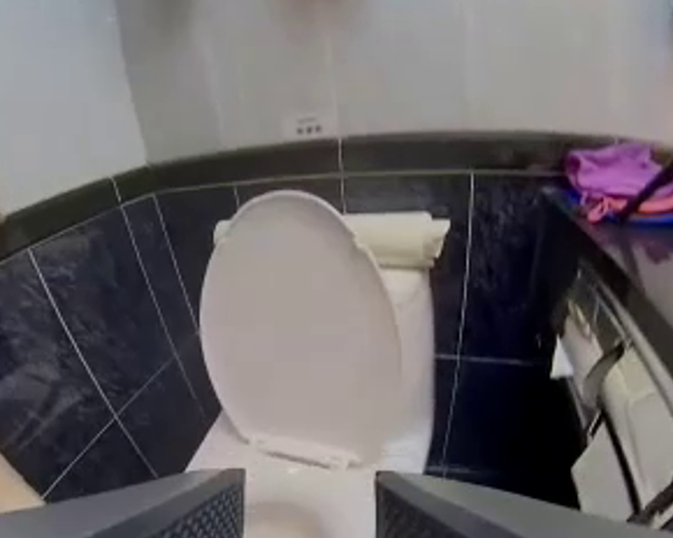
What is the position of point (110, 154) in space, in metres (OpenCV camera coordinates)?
(-0.469, -0.249, 0.640)

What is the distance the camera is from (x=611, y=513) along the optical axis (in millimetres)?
228

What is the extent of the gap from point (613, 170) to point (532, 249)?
7.77 inches

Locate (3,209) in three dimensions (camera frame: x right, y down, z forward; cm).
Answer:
(-53.3, -10.7, 42.9)

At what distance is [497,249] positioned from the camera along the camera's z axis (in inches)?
24.42

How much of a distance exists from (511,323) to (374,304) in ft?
1.188

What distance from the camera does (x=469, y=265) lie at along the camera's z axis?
2.130 feet

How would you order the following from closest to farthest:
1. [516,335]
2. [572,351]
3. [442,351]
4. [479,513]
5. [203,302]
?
1. [479,513]
2. [572,351]
3. [203,302]
4. [516,335]
5. [442,351]

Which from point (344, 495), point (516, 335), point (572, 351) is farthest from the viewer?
point (516, 335)

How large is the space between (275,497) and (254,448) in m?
0.098

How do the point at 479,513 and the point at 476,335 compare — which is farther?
the point at 476,335

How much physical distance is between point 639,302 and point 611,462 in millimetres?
151

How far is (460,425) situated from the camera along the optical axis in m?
0.830

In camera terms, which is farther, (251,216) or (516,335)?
(516,335)

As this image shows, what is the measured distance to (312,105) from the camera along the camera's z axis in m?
0.598

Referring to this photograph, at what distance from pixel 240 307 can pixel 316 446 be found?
277mm

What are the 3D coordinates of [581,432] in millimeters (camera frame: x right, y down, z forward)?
(296, 189, 350)

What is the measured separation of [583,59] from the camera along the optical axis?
0.448m

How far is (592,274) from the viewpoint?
1.196ft

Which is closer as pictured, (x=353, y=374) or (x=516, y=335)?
(x=353, y=374)

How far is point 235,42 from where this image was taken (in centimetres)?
57.7

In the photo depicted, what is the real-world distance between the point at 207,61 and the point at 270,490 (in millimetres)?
799

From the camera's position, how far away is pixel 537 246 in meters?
0.596
